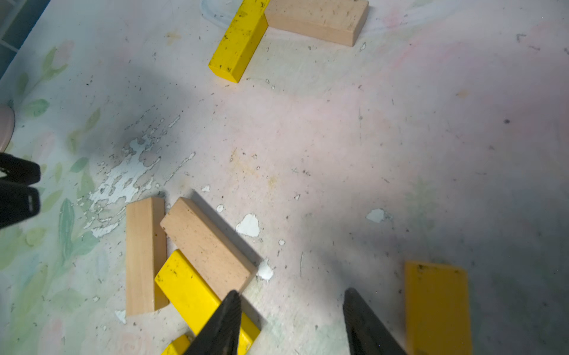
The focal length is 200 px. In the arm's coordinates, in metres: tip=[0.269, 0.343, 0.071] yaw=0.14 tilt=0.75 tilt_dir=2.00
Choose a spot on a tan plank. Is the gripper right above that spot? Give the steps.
Tan plank: pixel (147, 255)
Going straight down, the gripper lands at: (307, 275)
Error right in the image ~ -0.137 m
Error up in the image ~ 0.010 m
Image right, in the arm's axes = (cos(yaw), sin(yaw)) = (cos(0.14), sin(0.14)) = (0.990, 0.140)
Image up, in the arm's axes = (-sin(yaw), cos(yaw)) = (-0.140, 0.990)
Move = error right * image right + error up * image up = -0.137 * (0.990, 0.140) + 0.010 * (-0.140, 0.990) = (-0.137, -0.009) m
Goal = tip + move = (0.269, 0.343) + (-0.137, -0.009) = (0.132, 0.334) m
Distance to move = sqrt((-0.137)**2 + (-0.009)**2) = 0.137 m
Lined up (within 0.02 m)? 0.137 >= 0.02, so no
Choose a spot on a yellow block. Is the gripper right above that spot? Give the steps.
Yellow block: pixel (437, 314)
Going straight down, the gripper lands at: (307, 275)
Error right in the image ~ 0.078 m
Error up in the image ~ -0.013 m
Image right, in the arm's axes = (cos(yaw), sin(yaw)) = (cos(0.14), sin(0.14)) = (0.990, 0.140)
Image up, in the arm's axes = (-sin(yaw), cos(yaw)) = (-0.140, 0.990)
Move = error right * image right + error up * image up = 0.078 * (0.990, 0.140) + (-0.013) * (-0.140, 0.990) = (0.079, -0.002) m
Goal = tip + move = (0.269, 0.343) + (0.079, -0.002) = (0.348, 0.341) m
Distance to move = sqrt(0.079**2 + (-0.002)**2) = 0.079 m
Lined up (within 0.02 m)? 0.079 >= 0.02, so no
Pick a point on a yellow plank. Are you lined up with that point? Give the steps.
Yellow plank: pixel (247, 27)
Going straight down, the gripper lands at: (307, 275)
Error right in the image ~ -0.050 m
Error up in the image ~ 0.208 m
Image right, in the arm's axes = (cos(yaw), sin(yaw)) = (cos(0.14), sin(0.14)) = (0.990, 0.140)
Image up, in the arm's axes = (-sin(yaw), cos(yaw)) = (-0.140, 0.990)
Move = error right * image right + error up * image up = -0.050 * (0.990, 0.140) + 0.208 * (-0.140, 0.990) = (-0.079, 0.199) m
Goal = tip + move = (0.269, 0.343) + (-0.079, 0.199) = (0.190, 0.542) m
Distance to move = sqrt((-0.079)**2 + 0.199**2) = 0.214 m
Lined up (within 0.02 m)? 0.214 >= 0.02, so no
